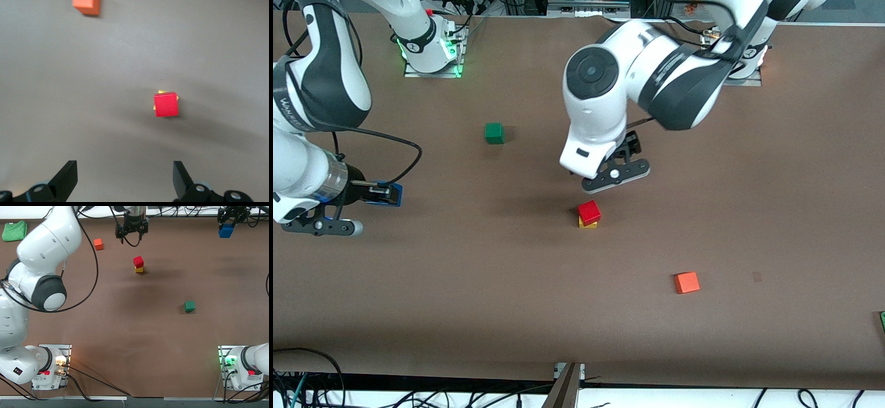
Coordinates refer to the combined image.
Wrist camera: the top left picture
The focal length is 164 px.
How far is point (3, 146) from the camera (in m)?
0.540
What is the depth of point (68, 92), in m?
0.483
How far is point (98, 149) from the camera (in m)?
0.500
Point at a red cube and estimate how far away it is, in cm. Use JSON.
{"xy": [166, 105], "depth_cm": 35.5}
